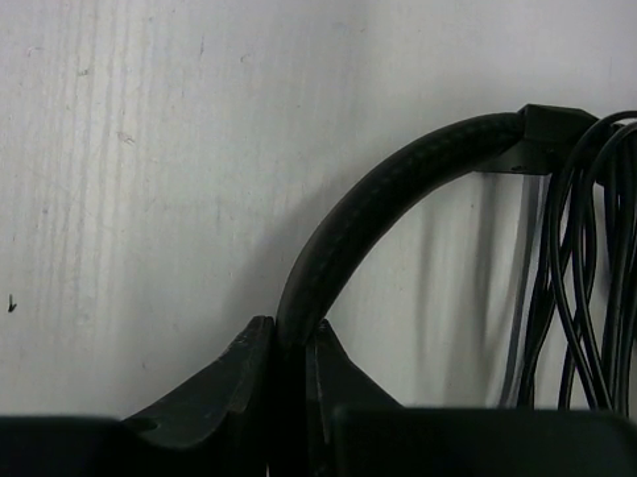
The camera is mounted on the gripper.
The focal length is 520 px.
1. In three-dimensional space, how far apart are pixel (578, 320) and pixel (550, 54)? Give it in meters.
My estimate is 0.096 m.
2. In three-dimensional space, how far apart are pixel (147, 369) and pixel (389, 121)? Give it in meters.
My estimate is 0.107 m.
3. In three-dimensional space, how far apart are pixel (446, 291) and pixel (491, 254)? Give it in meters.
My estimate is 0.021 m.
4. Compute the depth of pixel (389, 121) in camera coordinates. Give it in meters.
0.170 m.
